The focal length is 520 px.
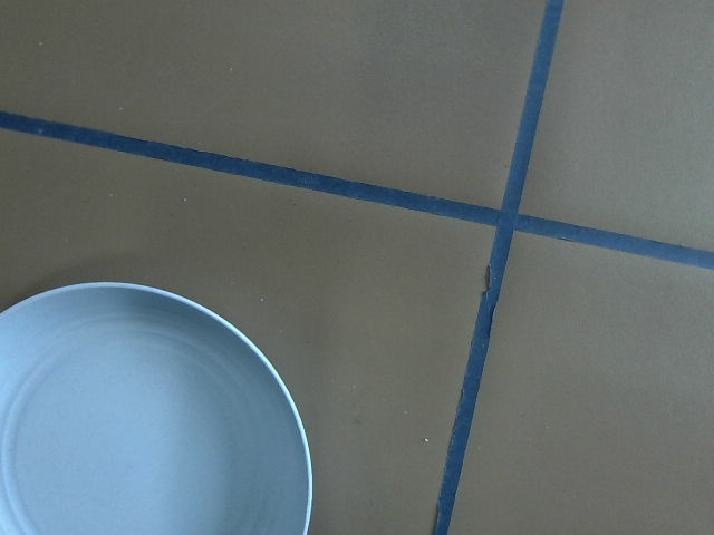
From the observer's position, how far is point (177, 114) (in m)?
0.311

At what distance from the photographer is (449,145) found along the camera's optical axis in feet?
1.010

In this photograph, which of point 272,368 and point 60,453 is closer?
point 272,368

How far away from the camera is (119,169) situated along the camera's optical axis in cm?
31.4

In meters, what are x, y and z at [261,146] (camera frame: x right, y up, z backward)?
(-0.058, 0.072, -0.311)

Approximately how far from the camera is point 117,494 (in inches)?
12.40

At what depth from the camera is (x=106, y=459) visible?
0.315 m

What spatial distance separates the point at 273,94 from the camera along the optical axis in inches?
12.16

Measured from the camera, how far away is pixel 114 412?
314 millimetres

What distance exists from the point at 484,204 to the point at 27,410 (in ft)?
0.988

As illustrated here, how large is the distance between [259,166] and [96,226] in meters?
0.107

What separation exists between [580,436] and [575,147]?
175 mm

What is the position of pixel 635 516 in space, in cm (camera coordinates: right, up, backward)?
(17.0, -15.4, -31.5)

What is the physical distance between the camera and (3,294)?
12.62 inches

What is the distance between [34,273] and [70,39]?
0.475ft

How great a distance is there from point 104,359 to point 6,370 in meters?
0.053

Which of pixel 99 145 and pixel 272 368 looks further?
pixel 99 145

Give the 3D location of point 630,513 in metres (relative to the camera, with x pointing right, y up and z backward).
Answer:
(0.167, -0.152, -0.315)

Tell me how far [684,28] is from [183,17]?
0.297 metres

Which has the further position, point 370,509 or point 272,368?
point 370,509

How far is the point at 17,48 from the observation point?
12.26 inches
